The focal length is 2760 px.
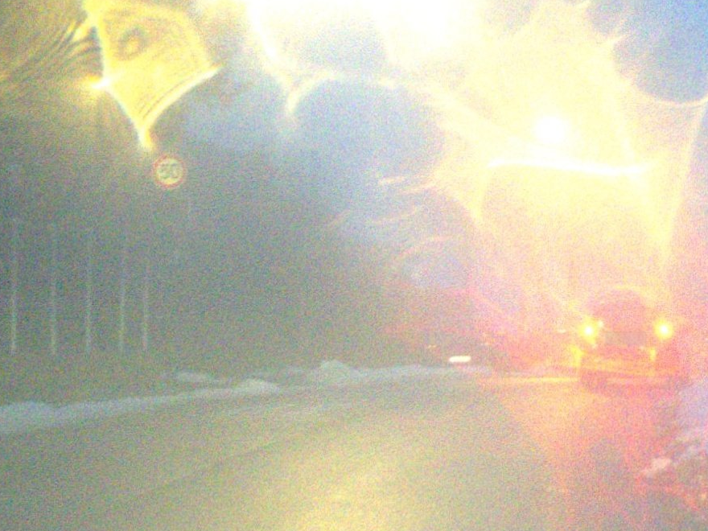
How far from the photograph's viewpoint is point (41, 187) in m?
42.8

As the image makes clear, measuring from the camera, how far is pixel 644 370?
46.8 m

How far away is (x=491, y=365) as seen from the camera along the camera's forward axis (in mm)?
68690

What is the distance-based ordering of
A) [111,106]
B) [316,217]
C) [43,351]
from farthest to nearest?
[316,217] > [111,106] > [43,351]

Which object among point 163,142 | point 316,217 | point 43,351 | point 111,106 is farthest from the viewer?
point 316,217

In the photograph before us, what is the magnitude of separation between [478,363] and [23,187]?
89.5 ft

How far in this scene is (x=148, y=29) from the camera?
144ft

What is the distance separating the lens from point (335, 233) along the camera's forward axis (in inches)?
2549

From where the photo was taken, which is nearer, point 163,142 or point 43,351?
point 43,351

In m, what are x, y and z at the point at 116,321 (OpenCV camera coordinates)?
(-3.57, 0.83, 41.25)

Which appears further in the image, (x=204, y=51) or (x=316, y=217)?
(x=316, y=217)

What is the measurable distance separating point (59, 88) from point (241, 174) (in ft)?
12.9

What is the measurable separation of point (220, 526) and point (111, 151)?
29.5 m

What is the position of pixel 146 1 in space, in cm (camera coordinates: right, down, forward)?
(-327, -415, 4352)

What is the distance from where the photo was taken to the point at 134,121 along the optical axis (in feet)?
149

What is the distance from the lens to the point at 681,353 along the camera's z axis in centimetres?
4681

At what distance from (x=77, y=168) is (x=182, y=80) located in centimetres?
224

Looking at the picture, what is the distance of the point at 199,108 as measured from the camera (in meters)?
44.9

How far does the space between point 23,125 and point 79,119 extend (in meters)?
1.22

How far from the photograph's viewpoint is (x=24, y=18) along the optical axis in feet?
139

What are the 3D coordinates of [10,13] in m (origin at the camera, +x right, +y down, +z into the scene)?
(-5.31, -3.86, 42.42)

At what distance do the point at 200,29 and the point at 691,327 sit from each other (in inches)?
391
